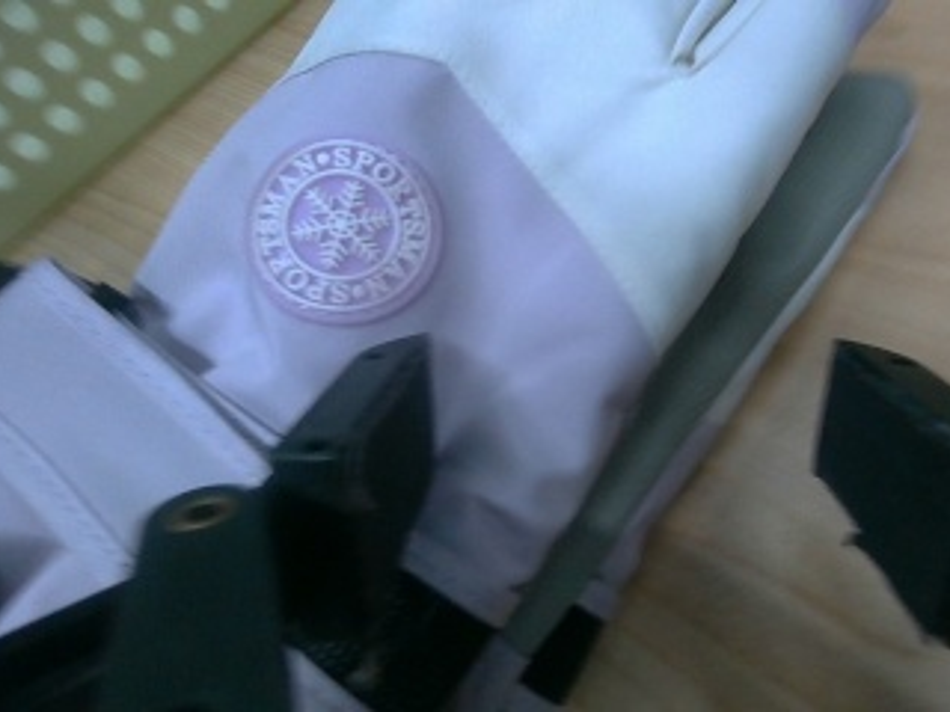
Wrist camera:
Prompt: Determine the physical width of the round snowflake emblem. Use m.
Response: 0.027 m

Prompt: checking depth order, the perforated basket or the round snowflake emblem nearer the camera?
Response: The round snowflake emblem

